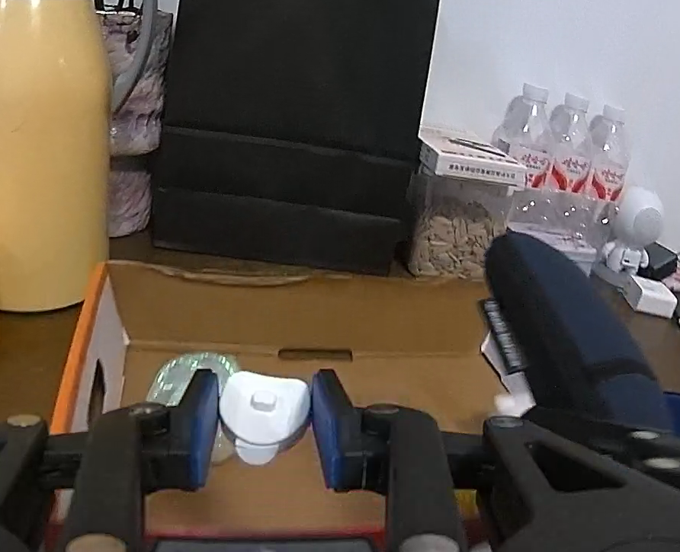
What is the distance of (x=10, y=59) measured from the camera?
13.03 inches

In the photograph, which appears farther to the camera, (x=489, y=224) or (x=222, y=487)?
(x=489, y=224)

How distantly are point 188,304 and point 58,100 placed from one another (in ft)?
0.59

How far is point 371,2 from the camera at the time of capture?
49.5 centimetres

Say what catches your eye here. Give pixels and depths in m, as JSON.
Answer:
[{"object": "white cap", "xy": [264, 410], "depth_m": 0.133}]

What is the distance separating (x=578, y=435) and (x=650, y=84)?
0.72 m

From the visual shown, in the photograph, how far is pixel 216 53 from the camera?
505mm

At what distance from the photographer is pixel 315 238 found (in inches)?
22.92

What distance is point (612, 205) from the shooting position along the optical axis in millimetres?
680

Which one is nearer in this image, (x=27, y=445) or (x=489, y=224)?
(x=27, y=445)

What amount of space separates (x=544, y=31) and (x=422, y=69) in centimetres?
23.5

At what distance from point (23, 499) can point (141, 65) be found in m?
0.38

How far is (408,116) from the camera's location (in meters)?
0.54

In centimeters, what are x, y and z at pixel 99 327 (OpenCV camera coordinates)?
(-14.2, 3.2, 31.6)

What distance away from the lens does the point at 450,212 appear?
0.58 metres

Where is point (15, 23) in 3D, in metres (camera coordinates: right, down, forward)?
(-0.228, -0.182, 0.328)

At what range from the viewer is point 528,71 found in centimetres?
64.8

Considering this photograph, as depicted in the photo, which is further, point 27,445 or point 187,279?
point 187,279
